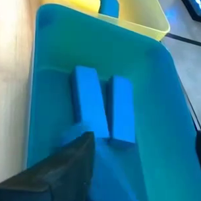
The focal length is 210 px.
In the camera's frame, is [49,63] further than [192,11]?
No

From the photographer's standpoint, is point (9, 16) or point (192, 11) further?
point (192, 11)

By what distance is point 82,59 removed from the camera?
211 mm

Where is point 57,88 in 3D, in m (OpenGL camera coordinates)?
(-0.040, 0.011, -0.208)

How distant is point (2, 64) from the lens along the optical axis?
0.652 feet

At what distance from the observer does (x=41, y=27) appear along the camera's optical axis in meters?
0.168

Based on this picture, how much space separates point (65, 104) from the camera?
0.203m

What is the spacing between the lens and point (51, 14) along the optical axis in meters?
0.168

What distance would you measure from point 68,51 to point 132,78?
7.4cm

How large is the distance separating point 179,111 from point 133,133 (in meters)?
0.048

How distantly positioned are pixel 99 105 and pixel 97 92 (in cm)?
1.4

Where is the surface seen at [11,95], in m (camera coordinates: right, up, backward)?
(-0.073, 0.004, -0.187)

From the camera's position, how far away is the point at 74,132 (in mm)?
182

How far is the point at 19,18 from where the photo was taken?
23.5cm

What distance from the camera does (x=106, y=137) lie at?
185 millimetres

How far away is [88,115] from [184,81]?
1841 millimetres

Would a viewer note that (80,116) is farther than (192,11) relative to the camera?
No
